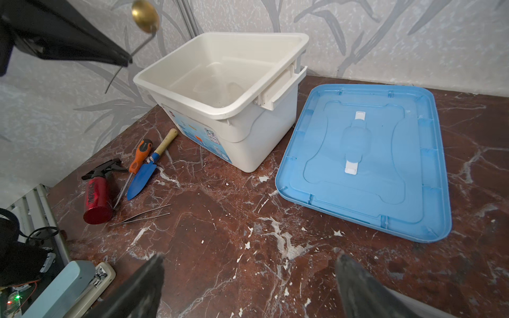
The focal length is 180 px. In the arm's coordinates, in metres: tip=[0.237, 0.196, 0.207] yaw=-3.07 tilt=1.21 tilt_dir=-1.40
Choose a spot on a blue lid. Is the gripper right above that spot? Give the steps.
Blue lid: at (363, 167)
Where the gripper would land: (283, 304)
Gap right in the image ≈ 0.170 m
Gap up in the image ≈ 0.179 m
Image right, in the arm's axes = (cos(yaw), sin(yaw)) = (cos(-3.07), sin(-3.07)) = (-0.997, -0.072)
Image up, in the arm's axes = (-sin(yaw), cos(yaw)) = (0.072, -0.997)
Move = gap right · image right + gap up · image up = 0.170 · (-0.997, -0.072) + 0.179 · (0.072, -0.997) = (-0.157, -0.191) m
Target = tip + move = (0.237, 0.196) + (-0.157, -0.191) = (0.080, 0.005) m
Length of the move = √((-0.157)² + (-0.191)²) = 0.247 m
Lined up (within 0.02 m)? 0.247 ≥ 0.02, so no
